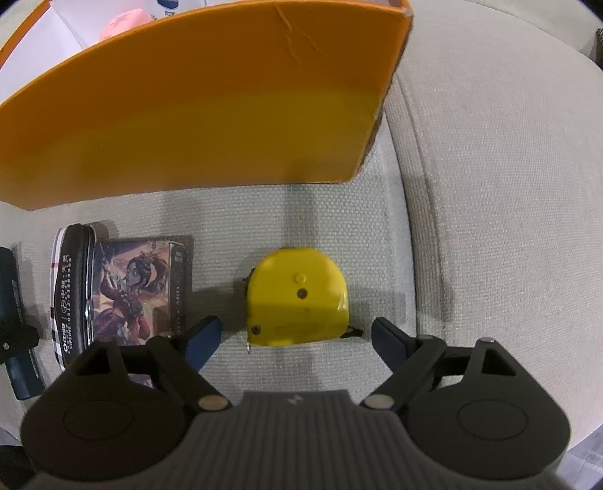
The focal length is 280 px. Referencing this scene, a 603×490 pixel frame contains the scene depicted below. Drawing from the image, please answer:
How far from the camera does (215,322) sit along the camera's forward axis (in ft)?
0.376

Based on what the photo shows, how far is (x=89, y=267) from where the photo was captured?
135mm

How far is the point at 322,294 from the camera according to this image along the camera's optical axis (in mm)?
118

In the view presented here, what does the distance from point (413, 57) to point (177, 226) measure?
0.215 meters

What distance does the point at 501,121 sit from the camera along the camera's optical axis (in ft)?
0.513

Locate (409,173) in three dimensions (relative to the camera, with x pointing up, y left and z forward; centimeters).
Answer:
(4.7, -6.3, 15.5)

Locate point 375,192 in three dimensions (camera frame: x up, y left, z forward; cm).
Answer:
(3.4, -4.1, 15.4)

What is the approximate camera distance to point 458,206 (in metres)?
0.147

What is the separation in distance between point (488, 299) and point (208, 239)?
0.166m

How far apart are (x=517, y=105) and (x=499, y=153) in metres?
0.072

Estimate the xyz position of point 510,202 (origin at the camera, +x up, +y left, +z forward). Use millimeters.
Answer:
(33, -136, 145)

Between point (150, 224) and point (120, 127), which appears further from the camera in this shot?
point (150, 224)

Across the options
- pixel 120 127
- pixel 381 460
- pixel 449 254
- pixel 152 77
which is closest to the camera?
pixel 381 460

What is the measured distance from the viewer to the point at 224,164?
135 millimetres

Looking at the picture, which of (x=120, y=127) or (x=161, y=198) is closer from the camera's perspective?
(x=120, y=127)

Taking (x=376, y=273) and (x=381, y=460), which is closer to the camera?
(x=381, y=460)

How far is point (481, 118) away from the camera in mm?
157

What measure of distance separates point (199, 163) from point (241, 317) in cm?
8.5

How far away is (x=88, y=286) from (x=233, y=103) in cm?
13.6

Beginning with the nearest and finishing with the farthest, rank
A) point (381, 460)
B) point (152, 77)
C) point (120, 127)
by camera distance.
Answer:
1. point (381, 460)
2. point (152, 77)
3. point (120, 127)

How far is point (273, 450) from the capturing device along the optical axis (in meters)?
0.041

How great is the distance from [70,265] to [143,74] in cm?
12.9

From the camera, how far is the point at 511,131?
0.155 metres
